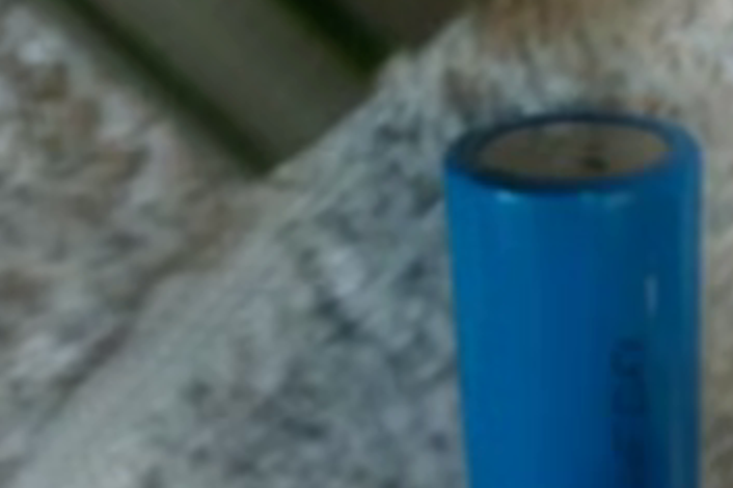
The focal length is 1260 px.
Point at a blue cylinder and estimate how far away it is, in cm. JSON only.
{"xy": [574, 208], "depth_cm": 6.6}
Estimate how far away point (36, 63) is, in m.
0.090
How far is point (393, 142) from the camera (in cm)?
9.3
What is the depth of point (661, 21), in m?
0.092
